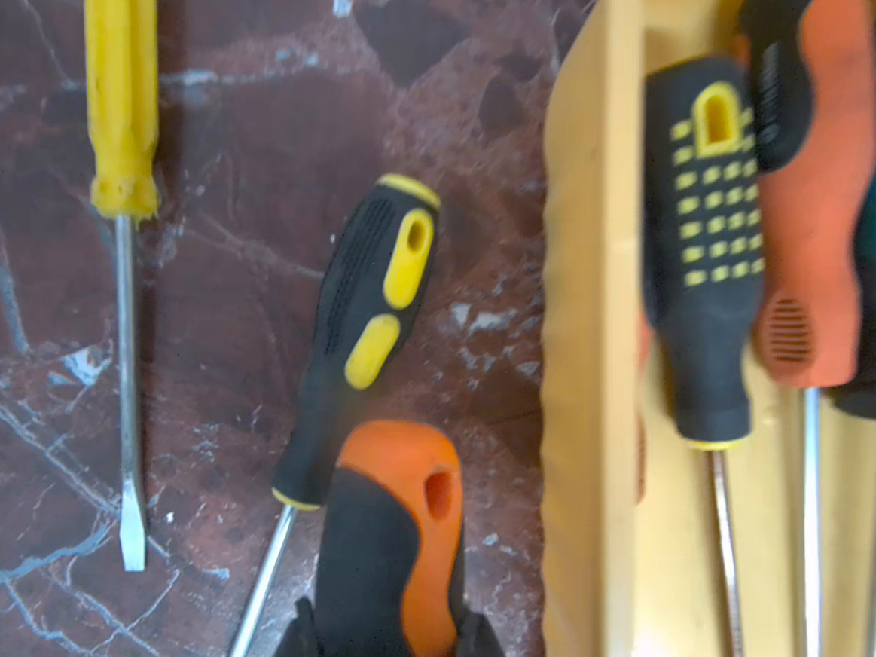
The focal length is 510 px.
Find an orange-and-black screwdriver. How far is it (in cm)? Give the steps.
Pixel: (388, 572)
Edge pixels: (315, 615), (462, 615)
Span in the image = 462 − 315 = 147 px
True span ≈ 2.4 cm
Distance = focal length × true span ÷ span in the image = 510 × 2.4 ÷ 147 = 8.3 cm
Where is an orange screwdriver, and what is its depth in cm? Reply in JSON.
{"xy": [805, 16], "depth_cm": 12.2}
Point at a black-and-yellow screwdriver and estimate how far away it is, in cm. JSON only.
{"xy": [373, 286], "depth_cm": 12.4}
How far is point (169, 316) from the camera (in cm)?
14.5
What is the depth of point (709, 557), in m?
0.152
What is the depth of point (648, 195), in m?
0.128
